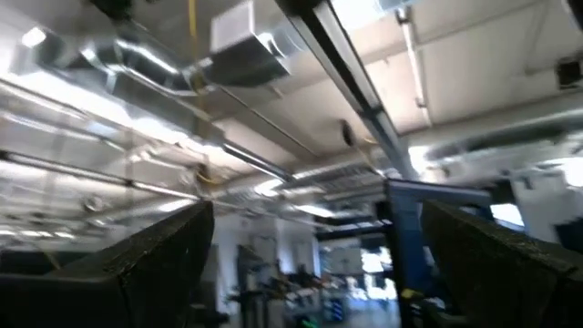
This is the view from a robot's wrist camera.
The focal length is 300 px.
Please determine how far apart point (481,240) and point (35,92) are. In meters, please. 3.499 m.
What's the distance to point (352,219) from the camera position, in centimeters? 506.3 cm.
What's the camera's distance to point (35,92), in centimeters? 259.0 cm.
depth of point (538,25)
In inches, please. 94.5 in.
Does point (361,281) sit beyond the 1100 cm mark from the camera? Nope.
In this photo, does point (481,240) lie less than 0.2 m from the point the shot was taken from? Yep.
